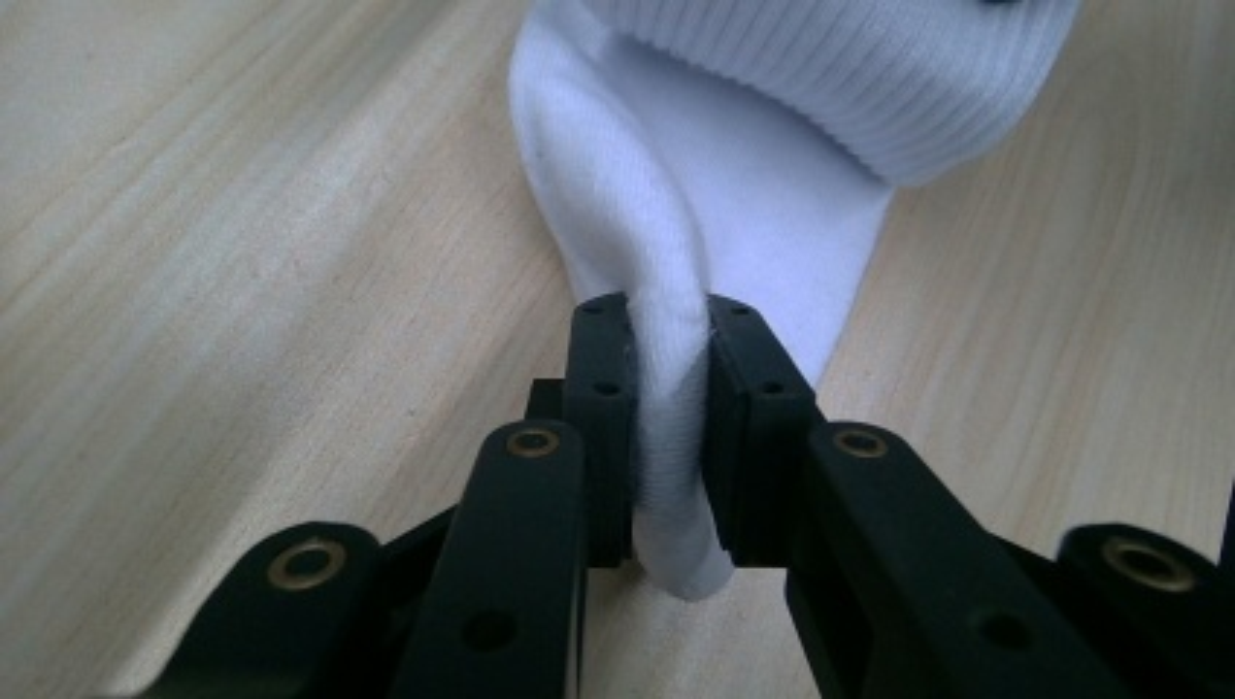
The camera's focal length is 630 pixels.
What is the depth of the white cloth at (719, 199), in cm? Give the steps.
Real size ≈ 7.1 cm
Edges: (515, 70), (854, 285)
Size in the image = √((854 − 515)² + (285 − 70)²) = 401 px
Depth = focal length × real size / size in the image = 630 × 7.1 / 401 = 11.2 cm
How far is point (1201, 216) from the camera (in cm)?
16.3
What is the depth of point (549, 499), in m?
0.05
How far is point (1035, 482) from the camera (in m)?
0.13
